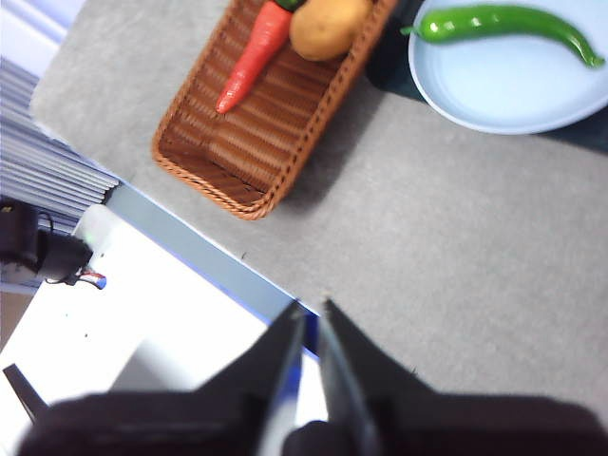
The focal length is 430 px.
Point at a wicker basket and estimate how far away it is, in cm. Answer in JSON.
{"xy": [243, 156], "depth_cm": 49.9}
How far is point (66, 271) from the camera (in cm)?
54.1
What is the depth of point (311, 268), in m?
0.440
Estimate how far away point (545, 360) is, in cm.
33.6
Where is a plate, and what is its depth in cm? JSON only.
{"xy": [511, 85], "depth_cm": 39.4}
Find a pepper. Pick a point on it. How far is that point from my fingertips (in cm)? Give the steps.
Where the fingertips would meet: at (315, 329), depth ~ 12.3 cm
Pepper: at (463, 23), depth ~ 39.5 cm
Forward = object depth - fingertip depth = 39.5 - 12.3 = 27.2 cm
Right of the fingertips ~ 13.8 cm
Down from the fingertips ~ -21.7 cm
Total distance = sqrt(forward**2 + right**2 + down**2) = sqrt(27.2**2 + 13.8**2 + (-21.7)**2) = 37.4 cm
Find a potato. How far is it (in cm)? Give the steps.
Location: (326, 26)
Edges: (290, 30), (359, 30)
Apparent size = 359 - 290 = 69 px
Physical size ~ 7.0 cm
Distance from the camera = focal length * physical size / apparent size = 430 * 7.0 / 69 = 43.6 cm
